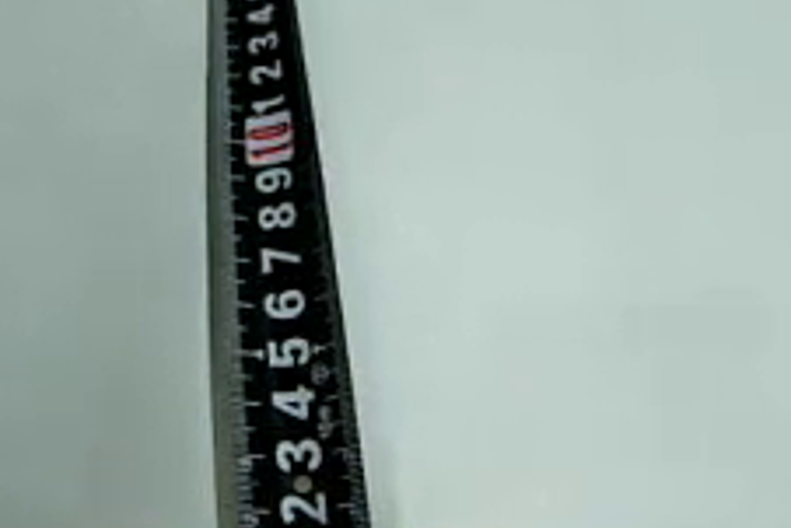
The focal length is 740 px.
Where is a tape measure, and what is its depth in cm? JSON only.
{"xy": [295, 501], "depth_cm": 12.7}
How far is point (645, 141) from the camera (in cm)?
17.5
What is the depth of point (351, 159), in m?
0.170
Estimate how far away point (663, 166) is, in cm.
17.2
